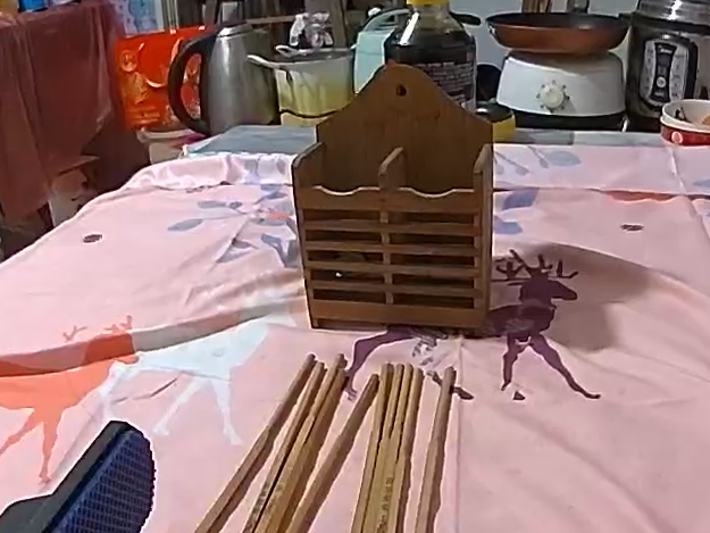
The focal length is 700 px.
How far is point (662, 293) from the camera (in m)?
0.569
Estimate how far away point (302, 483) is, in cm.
38.4
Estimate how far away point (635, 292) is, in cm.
57.3
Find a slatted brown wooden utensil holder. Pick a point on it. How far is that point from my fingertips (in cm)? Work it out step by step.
Where the fingertips would meet: at (447, 418), depth ≈ 12.9 cm
Slatted brown wooden utensil holder: at (394, 226), depth ≈ 51.8 cm
Ahead = object depth − fingertip depth = 51.8 − 12.9 = 38.9 cm
Right of the fingertips ≈ -3.6 cm
Down from the fingertips ≈ -3.6 cm
Distance = √(ahead² + right² + down²) = √(38.9² + (-3.6)² + (-3.6)²) = 39.2 cm
